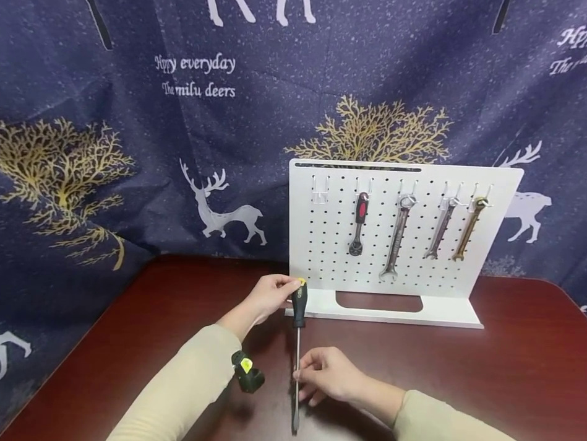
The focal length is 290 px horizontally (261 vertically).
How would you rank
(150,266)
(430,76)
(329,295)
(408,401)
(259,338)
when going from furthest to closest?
(150,266)
(329,295)
(259,338)
(430,76)
(408,401)

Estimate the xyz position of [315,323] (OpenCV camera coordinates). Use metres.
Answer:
(0.044, 0.230, 0.580)

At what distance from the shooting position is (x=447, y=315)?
58.4 cm

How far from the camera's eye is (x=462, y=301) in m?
0.616

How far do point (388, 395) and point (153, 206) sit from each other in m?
0.575

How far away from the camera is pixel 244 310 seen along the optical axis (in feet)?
1.459

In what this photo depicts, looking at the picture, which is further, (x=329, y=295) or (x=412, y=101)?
(x=329, y=295)

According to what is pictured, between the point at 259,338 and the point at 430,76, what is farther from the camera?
the point at 259,338

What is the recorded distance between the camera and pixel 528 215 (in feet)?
1.938

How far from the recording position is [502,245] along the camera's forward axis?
63.4cm

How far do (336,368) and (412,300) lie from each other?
30.1 centimetres

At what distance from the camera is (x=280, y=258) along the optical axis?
71.6cm

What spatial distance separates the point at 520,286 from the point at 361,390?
0.548 metres

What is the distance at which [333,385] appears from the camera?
15.38 inches

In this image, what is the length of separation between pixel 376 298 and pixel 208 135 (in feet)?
1.661

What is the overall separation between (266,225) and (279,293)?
20.4 cm

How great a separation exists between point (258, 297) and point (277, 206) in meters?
0.214

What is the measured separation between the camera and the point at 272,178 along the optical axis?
530 millimetres

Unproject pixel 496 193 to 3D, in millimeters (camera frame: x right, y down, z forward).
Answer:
(357, -53, 491)

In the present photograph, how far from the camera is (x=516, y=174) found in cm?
47.3

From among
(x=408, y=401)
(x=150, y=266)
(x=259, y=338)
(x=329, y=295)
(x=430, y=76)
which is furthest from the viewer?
(x=150, y=266)

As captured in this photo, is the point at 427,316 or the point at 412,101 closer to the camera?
the point at 412,101

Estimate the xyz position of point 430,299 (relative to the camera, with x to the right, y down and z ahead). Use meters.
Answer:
(0.302, 0.194, 0.624)
